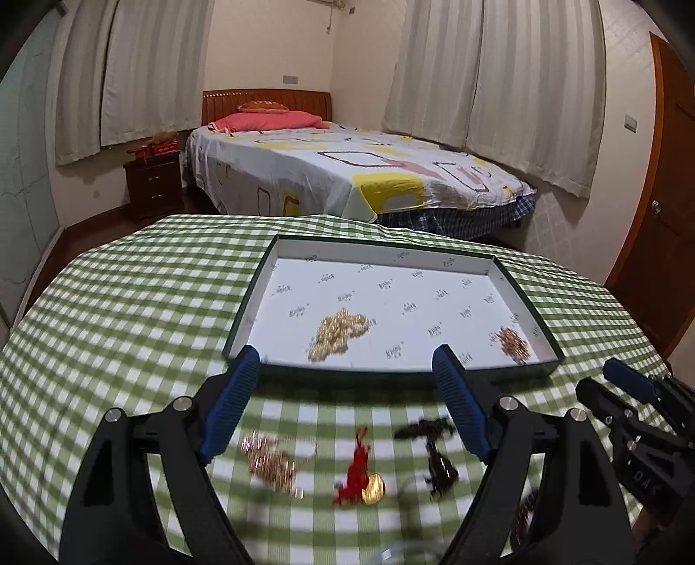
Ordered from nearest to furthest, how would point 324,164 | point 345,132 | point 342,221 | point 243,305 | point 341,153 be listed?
point 243,305 < point 342,221 < point 324,164 < point 341,153 < point 345,132

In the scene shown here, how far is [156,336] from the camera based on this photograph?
0.224 metres

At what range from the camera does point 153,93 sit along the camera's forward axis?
1.288m

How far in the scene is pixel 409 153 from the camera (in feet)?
3.586

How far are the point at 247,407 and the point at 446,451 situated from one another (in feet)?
0.527

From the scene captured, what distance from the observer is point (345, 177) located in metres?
0.530

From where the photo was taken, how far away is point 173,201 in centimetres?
170.1

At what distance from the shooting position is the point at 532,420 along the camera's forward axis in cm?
6.0

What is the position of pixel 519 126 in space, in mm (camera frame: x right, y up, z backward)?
(1033, 928, -1160)

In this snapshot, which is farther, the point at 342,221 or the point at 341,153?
the point at 341,153

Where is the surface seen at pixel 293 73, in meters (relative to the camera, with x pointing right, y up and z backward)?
(-0.536, 2.065, -2.036)

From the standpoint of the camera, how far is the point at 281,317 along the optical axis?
0.273 metres

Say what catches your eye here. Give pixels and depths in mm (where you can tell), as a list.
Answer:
- bed [347,173]: 549 mm
- coppery chain [514,343]
- pale gold chain [341,332]
- coin [374,490]: 138 mm
- wooden door [660,217]
- shallow tray [456,257]: 371 mm

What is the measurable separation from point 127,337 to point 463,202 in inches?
35.85

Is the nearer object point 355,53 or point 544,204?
point 544,204

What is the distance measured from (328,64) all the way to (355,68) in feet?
1.289

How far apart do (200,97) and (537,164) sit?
2479 millimetres

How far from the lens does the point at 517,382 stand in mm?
217
